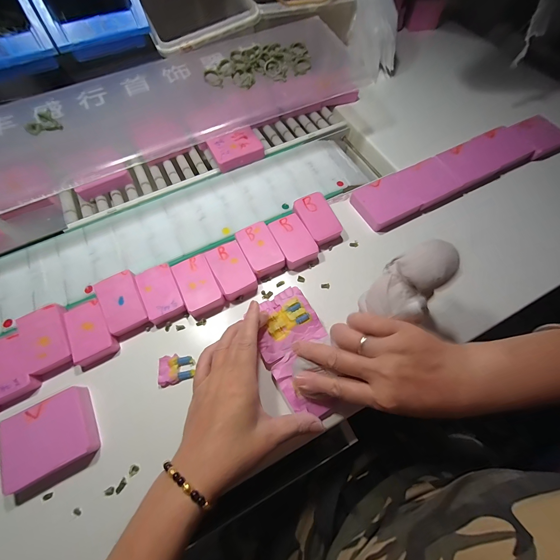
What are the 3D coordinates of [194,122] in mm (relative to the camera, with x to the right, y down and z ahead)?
(-146, -268, 463)

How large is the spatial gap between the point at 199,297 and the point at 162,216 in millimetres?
151

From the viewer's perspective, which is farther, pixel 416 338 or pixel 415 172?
pixel 415 172

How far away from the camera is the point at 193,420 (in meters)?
0.245

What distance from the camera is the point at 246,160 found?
432 mm

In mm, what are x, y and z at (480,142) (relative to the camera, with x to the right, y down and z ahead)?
(327, -224, 443)

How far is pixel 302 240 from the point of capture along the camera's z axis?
1.182ft

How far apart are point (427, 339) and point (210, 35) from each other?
51.0cm

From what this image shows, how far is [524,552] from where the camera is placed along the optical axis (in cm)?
15.9

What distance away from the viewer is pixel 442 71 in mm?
585

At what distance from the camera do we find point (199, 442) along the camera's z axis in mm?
226

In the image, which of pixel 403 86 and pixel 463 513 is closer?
pixel 463 513

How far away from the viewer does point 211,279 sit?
0.337 m

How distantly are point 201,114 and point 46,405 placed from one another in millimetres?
462

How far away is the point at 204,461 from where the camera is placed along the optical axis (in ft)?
0.704

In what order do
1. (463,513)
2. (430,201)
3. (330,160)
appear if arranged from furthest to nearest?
(330,160) > (430,201) > (463,513)

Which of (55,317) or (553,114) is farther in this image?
(553,114)

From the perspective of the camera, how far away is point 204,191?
0.412 metres

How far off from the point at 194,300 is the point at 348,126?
41.5 centimetres

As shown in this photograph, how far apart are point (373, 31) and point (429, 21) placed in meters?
0.297

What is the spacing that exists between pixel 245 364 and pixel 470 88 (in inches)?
27.99

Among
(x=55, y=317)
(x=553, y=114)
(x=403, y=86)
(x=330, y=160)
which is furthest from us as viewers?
(x=403, y=86)

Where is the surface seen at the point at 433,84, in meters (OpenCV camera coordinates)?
(0.331, -0.423, 0.586)
